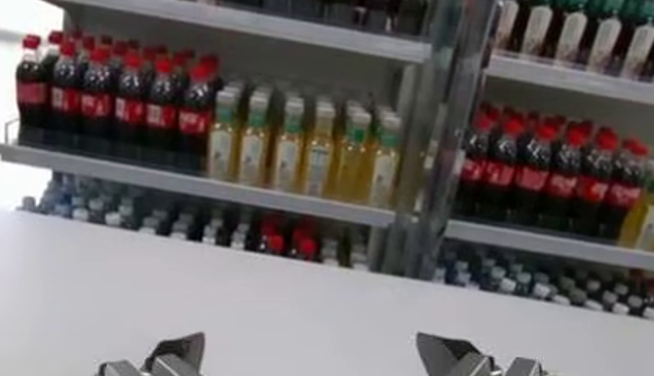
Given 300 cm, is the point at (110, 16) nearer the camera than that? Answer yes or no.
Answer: Yes
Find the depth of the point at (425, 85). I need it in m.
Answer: About 1.106 m
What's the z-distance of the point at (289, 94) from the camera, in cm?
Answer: About 121.9 cm
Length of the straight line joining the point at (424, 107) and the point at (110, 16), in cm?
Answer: About 85.6 cm
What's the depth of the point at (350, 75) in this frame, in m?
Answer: About 1.431 m
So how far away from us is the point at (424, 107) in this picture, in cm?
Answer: About 109.8 cm
